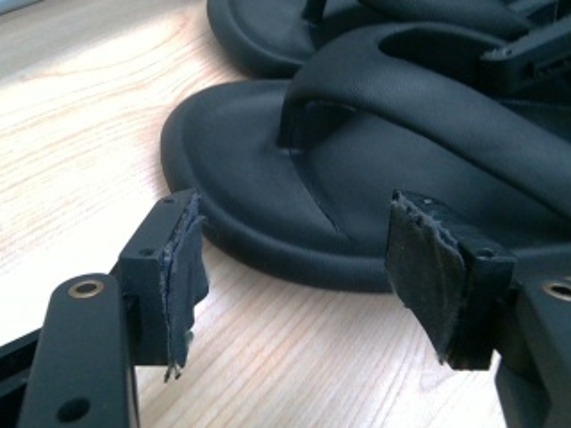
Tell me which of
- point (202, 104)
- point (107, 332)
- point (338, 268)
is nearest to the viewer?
point (107, 332)

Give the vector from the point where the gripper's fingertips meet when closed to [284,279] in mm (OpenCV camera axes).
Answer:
(-2, 25, 50)

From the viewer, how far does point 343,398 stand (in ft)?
0.522

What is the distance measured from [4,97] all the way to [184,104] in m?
0.080

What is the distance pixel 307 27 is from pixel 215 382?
0.629 ft

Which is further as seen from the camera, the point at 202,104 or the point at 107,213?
the point at 202,104

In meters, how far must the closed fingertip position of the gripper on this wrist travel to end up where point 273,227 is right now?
0.045

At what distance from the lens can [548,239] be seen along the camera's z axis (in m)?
0.160

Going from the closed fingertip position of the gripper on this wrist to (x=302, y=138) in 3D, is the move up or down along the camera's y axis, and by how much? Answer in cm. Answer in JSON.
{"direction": "up", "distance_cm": 3.6}

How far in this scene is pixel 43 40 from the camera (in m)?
0.182

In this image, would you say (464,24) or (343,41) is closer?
(343,41)

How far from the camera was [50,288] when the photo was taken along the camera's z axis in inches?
5.47

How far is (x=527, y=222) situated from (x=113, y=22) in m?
0.223

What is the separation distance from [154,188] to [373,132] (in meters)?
0.106

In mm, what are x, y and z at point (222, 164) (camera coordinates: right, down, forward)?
(-27, -21, 165)

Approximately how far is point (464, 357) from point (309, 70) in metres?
0.116

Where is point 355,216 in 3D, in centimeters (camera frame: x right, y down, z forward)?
(2.9, 0.1, 16.6)

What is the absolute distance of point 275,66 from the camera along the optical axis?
0.683 feet

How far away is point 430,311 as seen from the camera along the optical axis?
0.087 metres

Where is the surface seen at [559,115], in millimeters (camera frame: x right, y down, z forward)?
(146, -53, 216)

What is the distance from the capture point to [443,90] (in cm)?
13.8

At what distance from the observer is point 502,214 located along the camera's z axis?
6.89 inches

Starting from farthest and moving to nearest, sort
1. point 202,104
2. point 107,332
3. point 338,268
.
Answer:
point 202,104
point 338,268
point 107,332

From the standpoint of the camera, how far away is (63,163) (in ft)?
0.525

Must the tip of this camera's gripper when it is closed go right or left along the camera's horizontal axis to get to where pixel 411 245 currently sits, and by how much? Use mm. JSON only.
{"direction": "right", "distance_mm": 28}

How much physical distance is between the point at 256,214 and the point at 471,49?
0.131 m

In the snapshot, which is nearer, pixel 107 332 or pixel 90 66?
pixel 107 332
